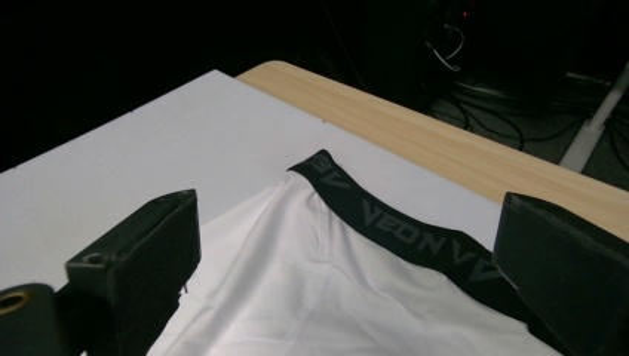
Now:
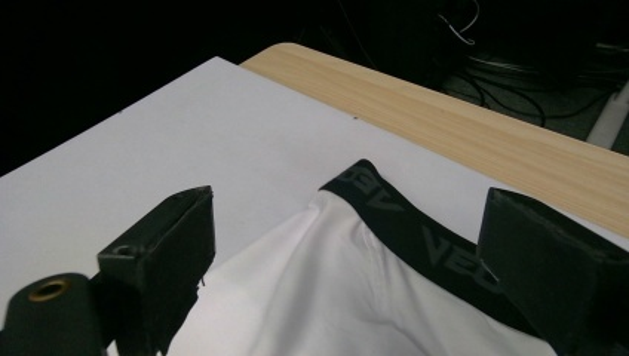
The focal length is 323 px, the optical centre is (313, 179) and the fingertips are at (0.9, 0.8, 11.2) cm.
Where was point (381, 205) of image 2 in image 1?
[333, 182]
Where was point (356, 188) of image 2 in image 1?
[314, 169]
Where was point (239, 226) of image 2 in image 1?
[222, 196]
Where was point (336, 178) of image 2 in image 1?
[300, 163]
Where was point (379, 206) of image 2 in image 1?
[330, 183]
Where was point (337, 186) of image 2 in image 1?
[300, 167]
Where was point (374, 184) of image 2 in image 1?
[328, 167]
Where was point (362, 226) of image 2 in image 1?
[316, 196]
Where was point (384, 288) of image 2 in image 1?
[327, 238]
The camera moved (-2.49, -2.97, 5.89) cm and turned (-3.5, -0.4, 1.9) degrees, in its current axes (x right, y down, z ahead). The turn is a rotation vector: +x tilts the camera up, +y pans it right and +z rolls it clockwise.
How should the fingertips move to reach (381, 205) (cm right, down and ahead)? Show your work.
Match in image 1: (333, 182)
Lens distortion: small
With the camera's turn undone = (333, 182) rotated by (3.5, 0.4, -1.9) degrees = (335, 162)
Parallax in x = 335 - 381 = -46 px
Pixels from centre = 335 - 313 = 22 px
Depth = (focal length * move right - pixels from centre * move ahead) / parallax = (323 * (-2.49) - 22 * 5.89) / (-46) = (-804.27 - 129.58) / (-46) = -933.85 / (-46) = 20.3 cm
Right of the camera = (x - centre x) * depth / focal length = (381 - 313) * 20.3 / 323 = 4.3 cm
Down from the camera = (y - centre y) * depth / focal length = (205 - 179) * 20.3 / 323 = 1.6 cm
From the fingertips = (right, down, depth) - fingertips = (4.3, 1.6, 20.3) - (0.9, 0.8, 11.2) = (3.4, 0.8, 9.1) cm
Between the fingers? no
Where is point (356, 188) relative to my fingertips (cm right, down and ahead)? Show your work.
Match in image 1: (314, 169)
Lens distortion: small
With the camera's turn undone = (314, 169) rotated by (3.5, 0.4, -1.9) degrees = (316, 149)
Parallax in x = 316 - 356 = -40 px
Pixels from centre = 316 - 313 = 3 px
Depth = (focal length * move right - pixels from centre * move ahead) / parallax = (323 * (-2.49) - 3 * 5.89) / (-40) = (-804.27 - 17.67) / (-40) = -821.94 / (-40) = 20.5 cm
Right of the camera = (x - centre x) * depth / focal length = (356 - 313) * 20.5 / 323 = 2.7 cm
Down from the camera = (y - centre y) * depth / focal length = (188 - 179) * 20.5 / 323 = 0.6 cm
From the fingertips = (right, down, depth) - fingertips = (2.7, 0.6, 20.5) - (0.9, 0.8, 11.2) = (1.8, -0.2, 9.3) cm
Between the fingers? no
